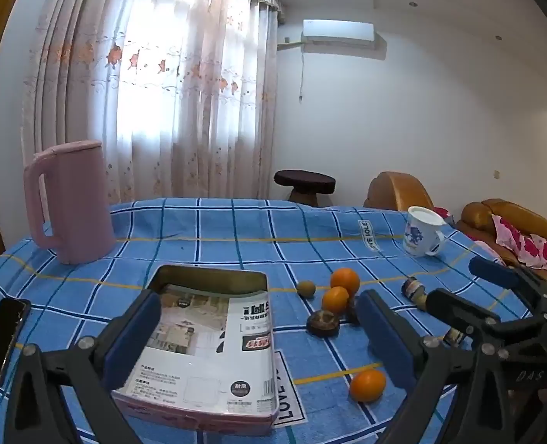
(1) State how much farther from the camera the spot at (287, 327) is than the spot at (124, 347). Reply in plain English.
Solution: The depth of the spot at (287, 327) minus the depth of the spot at (124, 347) comes out to 21.2 centimetres.
(2) Distance of the spot at (282, 86) from camera < 100 centimetres? (yes/no)
Solution: No
(3) Using depth, how far is the spot at (361, 331) from the spot at (233, 164)? Reply in plain English.
Solution: From the spot at (361, 331) to the spot at (233, 164) it is 189.2 centimetres.
(4) For my depth test, please say which of the spot at (319, 277) and the spot at (376, 381) is the farther object. Reply in plain English.
Solution: Given the spot at (319, 277) and the spot at (376, 381), the farther one from the lens is the spot at (319, 277).
(5) What depth does the camera see the spot at (233, 164) at? Reply in plain English.
Solution: The camera sees the spot at (233, 164) at a depth of 199.2 centimetres.
(6) At what distance from the camera does the spot at (361, 331) appear? Reply in plain English.
Solution: In camera coordinates, the spot at (361, 331) has a depth of 27.4 centimetres.
